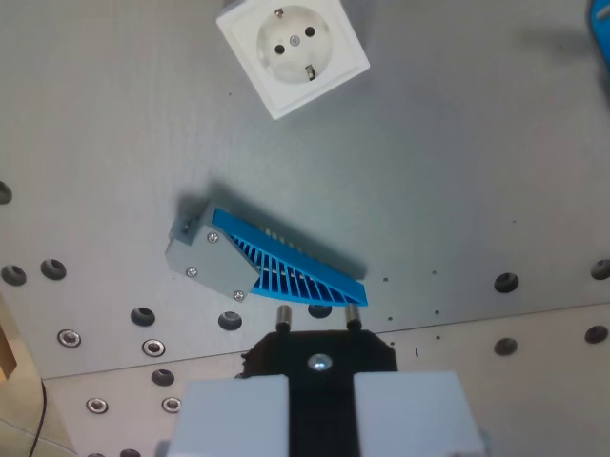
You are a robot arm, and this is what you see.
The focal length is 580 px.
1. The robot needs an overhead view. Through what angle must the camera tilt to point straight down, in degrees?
27
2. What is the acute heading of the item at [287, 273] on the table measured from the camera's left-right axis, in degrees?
33
